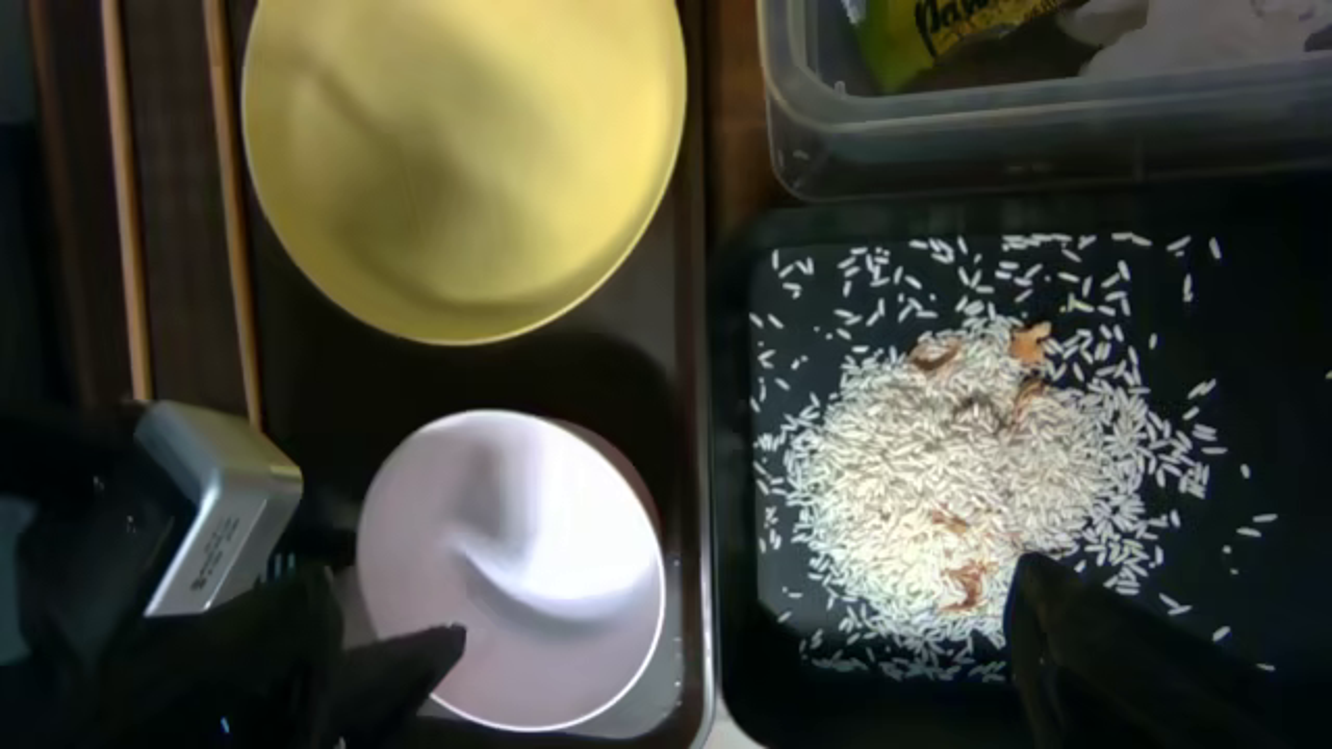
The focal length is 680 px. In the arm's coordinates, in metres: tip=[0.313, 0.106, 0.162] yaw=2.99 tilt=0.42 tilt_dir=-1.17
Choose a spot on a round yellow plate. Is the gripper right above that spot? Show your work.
Round yellow plate: pixel (465, 123)
Spot straight below the gripper: (763, 428)
Offset right in the picture ≈ -0.122 m
Offset up in the picture ≈ 0.122 m
Picture right, in the arm's axes = (cos(yaw), sin(yaw)) = (cos(2.99), sin(2.99)) = (-0.989, 0.151)
Picture up, in the arm's axes = (-sin(yaw), cos(yaw)) = (-0.151, -0.989)
Move = offset right × picture right + offset up × picture up = -0.122 × (-0.989, 0.151) + 0.122 × (-0.151, -0.989) = (0.102, -0.139) m
Target = tip + move = (0.313, 0.106) + (0.102, -0.139) = (0.415, -0.033) m
Distance to move = √(0.102² + (-0.139)²) = 0.172 m
Lined up (within 0.02 m)? 0.172 ≥ 0.02, so no
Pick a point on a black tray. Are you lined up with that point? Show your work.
Black tray: pixel (1251, 333)
Spot straight below the gripper: (763, 428)
Offset right in the picture ≈ 0.160 m
Offset up in the picture ≈ 0.039 m
Picture right, in the arm's axes = (cos(yaw), sin(yaw)) = (cos(2.99), sin(2.99)) = (-0.989, 0.151)
Picture up, in the arm's axes = (-sin(yaw), cos(yaw)) = (-0.151, -0.989)
Move = offset right × picture right + offset up × picture up = 0.160 × (-0.989, 0.151) + 0.039 × (-0.151, -0.989) = (-0.164, -0.014) m
Target = tip + move = (0.313, 0.106) + (-0.164, -0.014) = (0.149, 0.092) m
Distance to move = √((-0.164)² + (-0.014)²) = 0.165 m
Lined up (within 0.02 m)? 0.165 ≥ 0.02, so no
